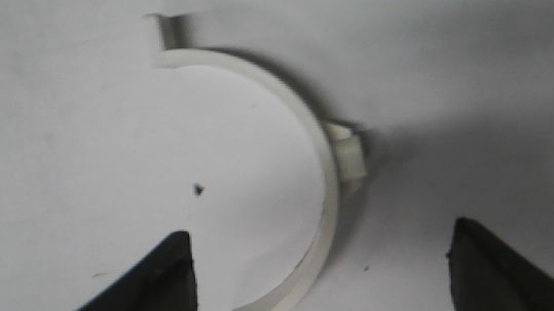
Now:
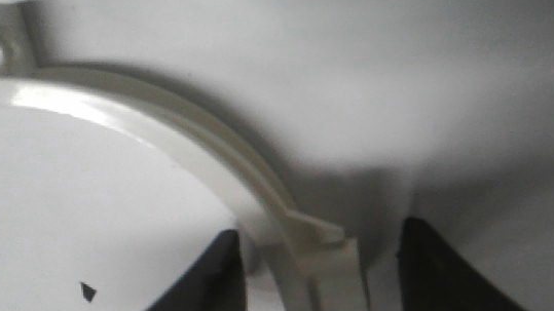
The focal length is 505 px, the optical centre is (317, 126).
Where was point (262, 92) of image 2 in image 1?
[304, 61]
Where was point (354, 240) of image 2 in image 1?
[357, 136]
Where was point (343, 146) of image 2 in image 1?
[349, 90]
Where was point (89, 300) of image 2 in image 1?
[198, 195]
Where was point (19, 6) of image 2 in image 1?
[171, 18]
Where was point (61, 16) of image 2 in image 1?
[194, 23]
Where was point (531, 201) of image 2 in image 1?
[456, 118]
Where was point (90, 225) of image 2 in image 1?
[204, 143]
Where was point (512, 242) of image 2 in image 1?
[448, 143]
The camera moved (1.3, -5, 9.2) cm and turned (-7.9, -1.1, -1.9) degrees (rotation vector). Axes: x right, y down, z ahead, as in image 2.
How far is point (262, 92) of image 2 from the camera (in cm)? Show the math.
In image 1: (304, 61)
Lens distortion: small
Corrected for the turn = (304, 61) rotated by (7.9, 1.1, 1.9) degrees = (317, -12)
Shift in y = -12 - 92 = -104 px
Pixels from centre = -12 - 126 = -138 px
Depth = (focal length * move down - pixels from centre * move ahead) / shift = (505 * (-5) - (-138) * 9.2) / (-104) = (-2525 - (-1269.6)) / (-104) = -1255.4 / (-104) = 12.1 cm
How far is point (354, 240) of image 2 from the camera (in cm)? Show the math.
In image 1: (357, 136)
Lens distortion: small
Corrected for the turn = (357, 136) rotated by (7.9, 1.1, 1.9) degrees = (368, 68)
Shift in y = 68 - 240 = -172 px
Pixels from centre = 68 - 126 = -58 px
Depth = (focal length * move down - pixels from centre * move ahead) / shift = (505 * (-5) - (-58) * 9.2) / (-172) = (-2525 - (-533.6)) / (-172) = -1991.4 / (-172) = 11.6 cm
